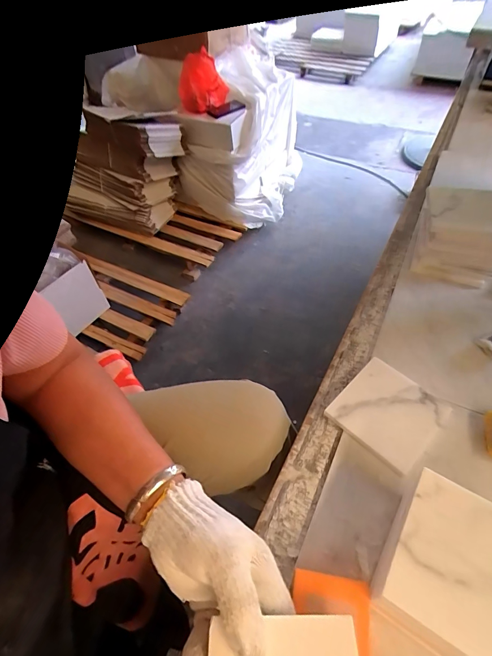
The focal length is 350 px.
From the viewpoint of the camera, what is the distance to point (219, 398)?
443mm

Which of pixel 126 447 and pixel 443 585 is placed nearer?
pixel 443 585

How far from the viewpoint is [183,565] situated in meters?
0.266

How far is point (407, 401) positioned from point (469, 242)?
24.1cm

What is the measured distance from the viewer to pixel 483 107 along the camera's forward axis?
2.819ft

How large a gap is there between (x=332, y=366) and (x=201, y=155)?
1.460m

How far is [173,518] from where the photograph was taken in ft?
0.919

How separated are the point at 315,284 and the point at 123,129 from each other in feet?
3.680

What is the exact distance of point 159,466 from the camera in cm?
31.9

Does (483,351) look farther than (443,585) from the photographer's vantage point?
Yes

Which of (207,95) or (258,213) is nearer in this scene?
(207,95)

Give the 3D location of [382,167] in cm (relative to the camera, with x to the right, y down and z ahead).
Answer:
(83.3, -97.8, 215.4)

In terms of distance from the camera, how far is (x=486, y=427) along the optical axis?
0.386 meters

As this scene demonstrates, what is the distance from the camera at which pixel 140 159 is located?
157.5 centimetres

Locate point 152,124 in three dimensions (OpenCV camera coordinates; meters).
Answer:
(-0.386, -0.839, 1.458)

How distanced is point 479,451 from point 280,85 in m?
1.805

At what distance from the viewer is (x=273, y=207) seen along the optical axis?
75.00 inches

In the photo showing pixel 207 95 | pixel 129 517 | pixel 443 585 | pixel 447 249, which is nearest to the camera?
pixel 443 585

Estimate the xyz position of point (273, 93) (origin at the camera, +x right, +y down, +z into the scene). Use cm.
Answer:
(13.0, -111.2, 167.5)

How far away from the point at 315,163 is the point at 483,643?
7.379ft

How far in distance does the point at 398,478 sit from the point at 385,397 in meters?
0.088

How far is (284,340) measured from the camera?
4.992 feet

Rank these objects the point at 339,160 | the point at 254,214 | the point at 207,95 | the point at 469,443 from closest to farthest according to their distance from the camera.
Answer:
1. the point at 469,443
2. the point at 207,95
3. the point at 254,214
4. the point at 339,160
